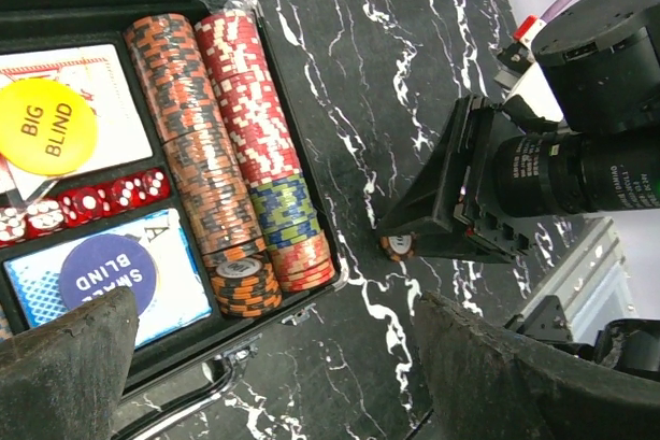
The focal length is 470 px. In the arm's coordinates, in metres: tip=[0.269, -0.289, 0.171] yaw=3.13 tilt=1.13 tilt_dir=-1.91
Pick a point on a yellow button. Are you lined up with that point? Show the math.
Yellow button: at (41, 117)
Where the gripper would land if it went straight down: (129, 304)
Gap right in the picture ~ -0.059 m
Gap up in the picture ~ 0.088 m
Picture right, in the arm's axes = (cos(yaw), sin(yaw)) = (cos(3.13), sin(3.13)) = (-1.000, 0.012)
Picture up, in the arm's axes = (-sin(yaw), cos(yaw)) = (-0.012, -1.000)
Move = gap right * picture right + gap up * picture up = -0.059 * (-1.000, 0.012) + 0.088 * (-0.012, -1.000) = (0.058, -0.089) m
Goal = tip + move = (0.269, -0.289) + (0.058, -0.089) = (0.327, -0.378) m
Length of the move = sqrt(0.058**2 + (-0.089)**2) = 0.106 m
Lined up (within 0.02 m)? 0.106 >= 0.02, so no
